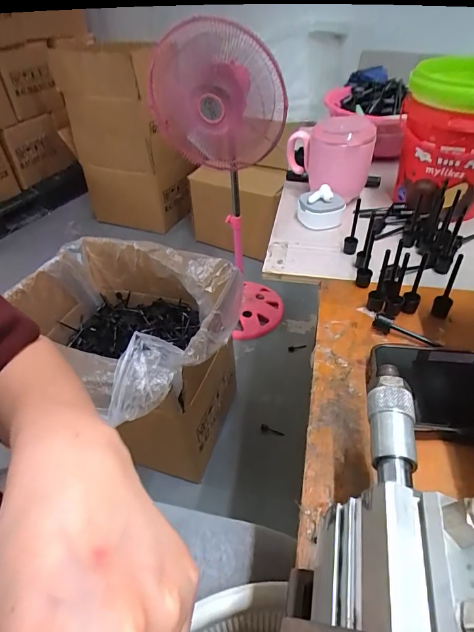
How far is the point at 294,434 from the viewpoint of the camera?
105.1 cm

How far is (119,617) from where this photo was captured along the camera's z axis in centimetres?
12.4

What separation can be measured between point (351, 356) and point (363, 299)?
0.071 m

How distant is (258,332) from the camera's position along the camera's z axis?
135.8cm

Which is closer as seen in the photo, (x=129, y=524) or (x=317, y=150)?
(x=129, y=524)

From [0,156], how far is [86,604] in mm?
2316

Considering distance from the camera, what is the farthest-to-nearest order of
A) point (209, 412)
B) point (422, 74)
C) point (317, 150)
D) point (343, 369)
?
point (209, 412)
point (317, 150)
point (422, 74)
point (343, 369)

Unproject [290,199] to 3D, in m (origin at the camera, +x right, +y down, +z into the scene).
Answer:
(0.074, -0.163, 0.550)

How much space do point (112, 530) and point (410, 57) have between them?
80.0 centimetres

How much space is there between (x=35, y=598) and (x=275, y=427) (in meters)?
0.982

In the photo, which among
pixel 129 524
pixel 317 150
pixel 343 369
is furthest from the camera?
pixel 317 150

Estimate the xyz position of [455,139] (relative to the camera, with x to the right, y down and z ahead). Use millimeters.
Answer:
(230, -186, 415)

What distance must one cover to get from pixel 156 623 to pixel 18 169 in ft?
7.869

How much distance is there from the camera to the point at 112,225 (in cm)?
208.2

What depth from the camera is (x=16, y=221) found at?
7.051ft

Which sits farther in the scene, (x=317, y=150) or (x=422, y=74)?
(x=317, y=150)

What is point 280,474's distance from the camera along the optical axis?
1052 mm

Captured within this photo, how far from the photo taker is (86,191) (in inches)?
80.34

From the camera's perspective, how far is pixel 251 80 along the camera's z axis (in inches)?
35.57

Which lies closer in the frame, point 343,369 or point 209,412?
point 343,369

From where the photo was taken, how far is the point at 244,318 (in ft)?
4.442

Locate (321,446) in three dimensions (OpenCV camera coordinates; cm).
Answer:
(5.9, 9.1, 27.4)

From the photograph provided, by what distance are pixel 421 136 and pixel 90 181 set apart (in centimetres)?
189.7
